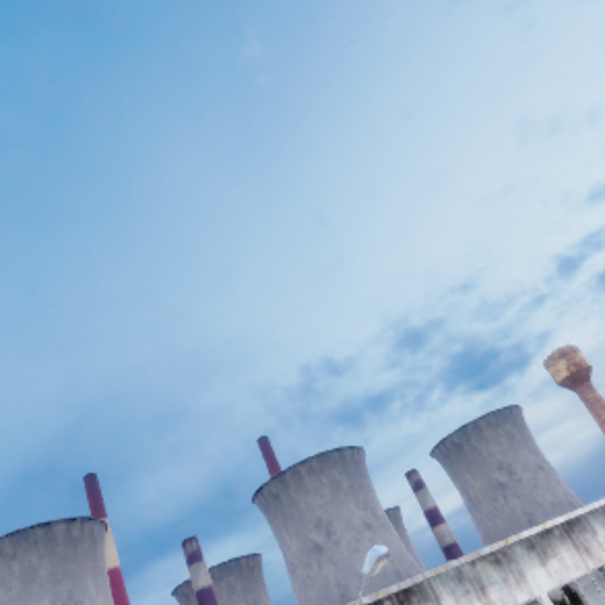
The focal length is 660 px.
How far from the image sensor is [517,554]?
2701cm

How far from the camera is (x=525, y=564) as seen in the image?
26880mm

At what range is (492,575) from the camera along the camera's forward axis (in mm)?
25969

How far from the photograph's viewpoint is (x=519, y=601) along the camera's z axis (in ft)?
84.5
